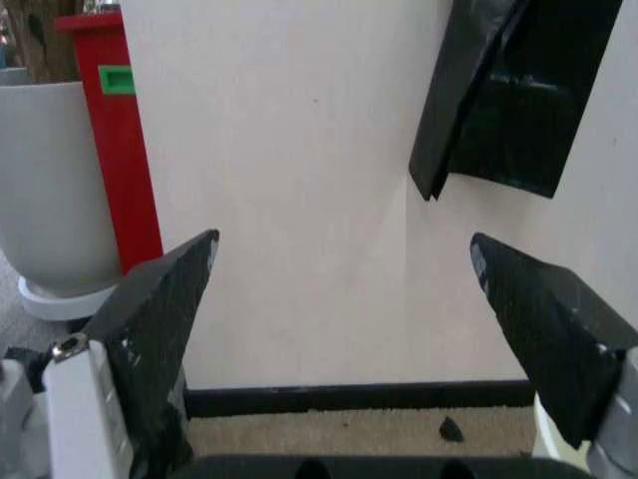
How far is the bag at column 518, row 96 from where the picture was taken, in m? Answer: Approximately 0.443 meters
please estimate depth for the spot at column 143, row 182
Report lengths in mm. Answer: Approximately 670 millimeters
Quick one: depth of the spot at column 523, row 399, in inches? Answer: Approximately 27.2 inches
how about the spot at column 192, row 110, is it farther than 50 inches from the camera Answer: No
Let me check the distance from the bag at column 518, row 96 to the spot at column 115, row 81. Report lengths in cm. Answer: Approximately 69.4 centimeters
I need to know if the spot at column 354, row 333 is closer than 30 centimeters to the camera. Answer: No
